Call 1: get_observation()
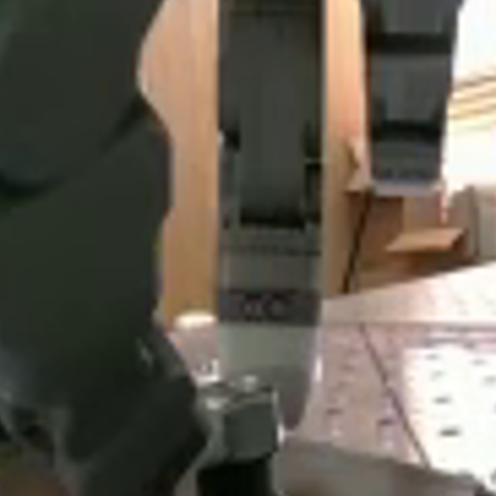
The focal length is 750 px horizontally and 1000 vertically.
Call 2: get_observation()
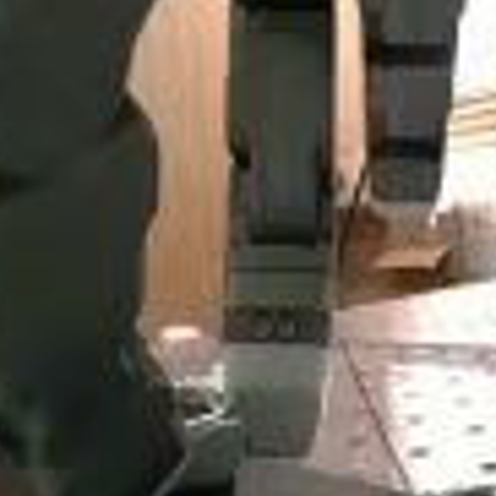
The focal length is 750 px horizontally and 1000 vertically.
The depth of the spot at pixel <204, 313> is 3184 millimeters.
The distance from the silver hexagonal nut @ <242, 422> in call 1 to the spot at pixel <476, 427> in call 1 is 87 millimeters.
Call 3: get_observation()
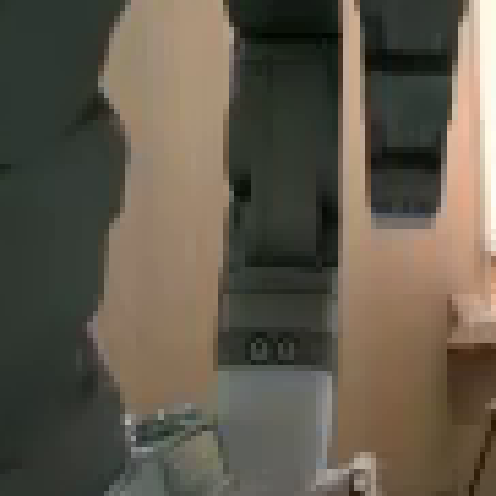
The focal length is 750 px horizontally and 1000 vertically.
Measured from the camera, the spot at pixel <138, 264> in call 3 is 2844 millimeters away.
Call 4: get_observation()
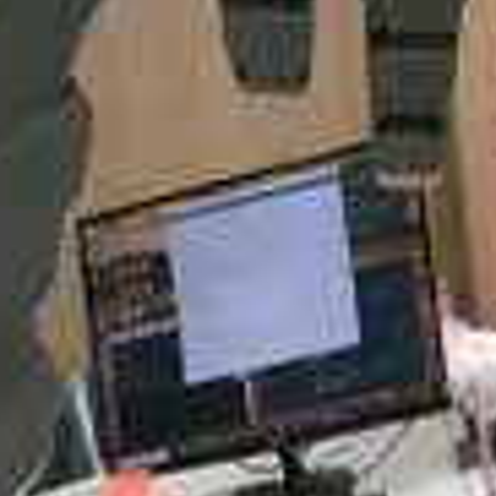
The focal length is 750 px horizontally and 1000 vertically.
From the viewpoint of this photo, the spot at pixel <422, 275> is 1105 millimeters away.
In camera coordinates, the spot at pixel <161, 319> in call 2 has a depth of 3056 millimeters.
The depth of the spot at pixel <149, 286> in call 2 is 3045 millimeters.
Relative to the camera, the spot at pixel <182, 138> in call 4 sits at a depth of 2908 millimeters.
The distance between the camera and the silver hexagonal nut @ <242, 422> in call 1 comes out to 134 millimeters.
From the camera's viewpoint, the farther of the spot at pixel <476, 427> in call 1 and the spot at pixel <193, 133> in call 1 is the spot at pixel <193, 133> in call 1.
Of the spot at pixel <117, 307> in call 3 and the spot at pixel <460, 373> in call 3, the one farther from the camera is the spot at pixel <460, 373> in call 3.
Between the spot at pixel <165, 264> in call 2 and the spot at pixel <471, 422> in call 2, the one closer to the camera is the spot at pixel <471, 422> in call 2.
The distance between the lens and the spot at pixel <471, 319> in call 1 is 388 millimeters.
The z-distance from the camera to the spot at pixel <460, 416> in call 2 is 226 millimeters.
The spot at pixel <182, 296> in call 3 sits 2906 millimeters from the camera.
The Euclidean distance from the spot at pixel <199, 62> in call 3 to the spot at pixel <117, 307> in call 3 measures 813 millimeters.
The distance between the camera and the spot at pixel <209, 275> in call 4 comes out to 1182 millimeters.
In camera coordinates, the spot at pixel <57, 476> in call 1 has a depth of 184 millimeters.
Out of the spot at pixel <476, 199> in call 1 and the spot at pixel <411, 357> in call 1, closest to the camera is the spot at pixel <411, 357> in call 1.
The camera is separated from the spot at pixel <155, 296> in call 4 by 1199 millimeters.
